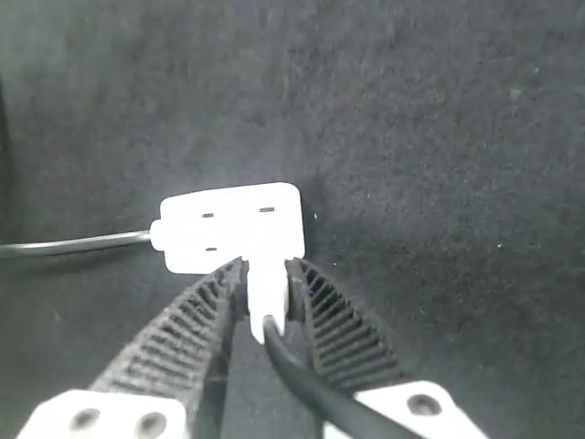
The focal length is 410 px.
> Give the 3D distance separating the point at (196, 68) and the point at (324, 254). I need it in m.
0.091 metres
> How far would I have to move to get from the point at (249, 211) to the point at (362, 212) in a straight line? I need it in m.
0.043 metres
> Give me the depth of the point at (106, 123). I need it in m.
0.175 metres
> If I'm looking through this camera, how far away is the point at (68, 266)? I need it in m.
0.178 metres
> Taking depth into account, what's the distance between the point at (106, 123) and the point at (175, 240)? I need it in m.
0.065 metres
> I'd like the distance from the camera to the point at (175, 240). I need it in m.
0.150 metres
